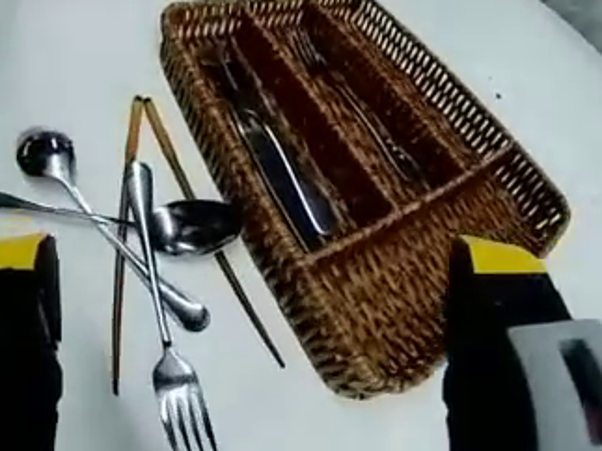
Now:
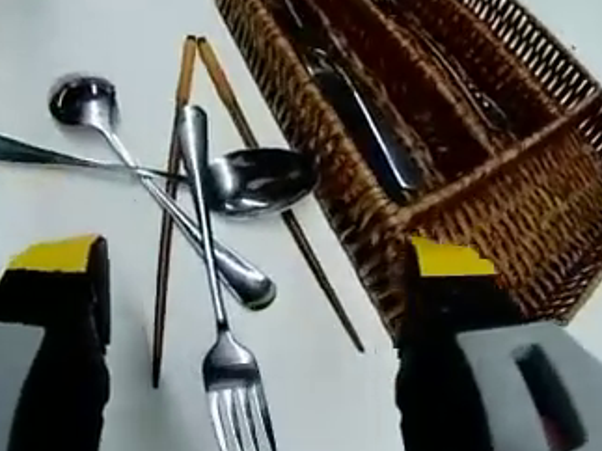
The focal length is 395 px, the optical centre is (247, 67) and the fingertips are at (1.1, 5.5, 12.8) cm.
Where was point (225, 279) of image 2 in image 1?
[169, 308]
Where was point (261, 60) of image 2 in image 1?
[199, 121]
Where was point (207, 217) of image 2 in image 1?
[153, 256]
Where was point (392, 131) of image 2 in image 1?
[311, 184]
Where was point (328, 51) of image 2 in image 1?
[258, 111]
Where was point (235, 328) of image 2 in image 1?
[178, 346]
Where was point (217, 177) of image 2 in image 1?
[159, 224]
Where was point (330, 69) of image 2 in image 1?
[259, 128]
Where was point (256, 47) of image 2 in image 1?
[194, 110]
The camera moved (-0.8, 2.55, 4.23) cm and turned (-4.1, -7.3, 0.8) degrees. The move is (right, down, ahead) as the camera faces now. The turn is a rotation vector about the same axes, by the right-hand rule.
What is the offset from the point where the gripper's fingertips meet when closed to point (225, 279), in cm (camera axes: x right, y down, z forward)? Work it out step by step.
In image 1: (169, 308)
Lens distortion: too large to triangulate
Depth by eye ≈ 17.8 cm
Right of the camera ≈ -1.1 cm
Down from the camera ≈ 10.7 cm
From the fingertips = (right, down, depth) - fingertips = (-1.1, 10.7, 17.8) - (1.1, 5.5, 12.8) = (-2.2, 5.2, 5.0) cm
Would the fingertips close on that exact spot? no
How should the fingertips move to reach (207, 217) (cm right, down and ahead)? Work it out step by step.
In image 1: (153, 256)
Lens distortion: too large to triangulate
Depth by eye ≈ 20.0 cm
Right of the camera ≈ -2.1 cm
Down from the camera ≈ 8.0 cm
From the fingertips = (right, down, depth) - fingertips = (-2.1, 8.0, 20.0) - (1.1, 5.5, 12.8) = (-3.2, 2.5, 7.2) cm
Would the fingertips close on that exact spot? no
